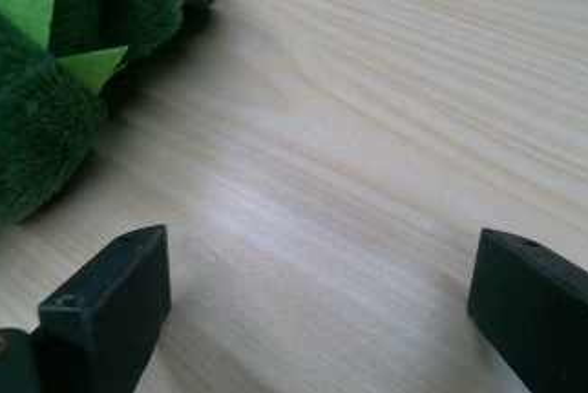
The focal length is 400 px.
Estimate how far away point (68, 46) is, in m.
0.109
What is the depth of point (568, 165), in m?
0.126
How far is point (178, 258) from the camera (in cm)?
11.1
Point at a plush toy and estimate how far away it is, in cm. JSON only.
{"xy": [6, 63], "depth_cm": 9.2}
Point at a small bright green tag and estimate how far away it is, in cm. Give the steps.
Location: (92, 66)
Endpoints: (92, 51), (99, 91)
Span in pixels = √((99 − 92)² + (91 − 51)²) = 41 px
True span ≈ 1.2 cm
Distance from the camera = focal length × true span / span in pixels = 400 × 1.2 / 41 = 11.7 cm
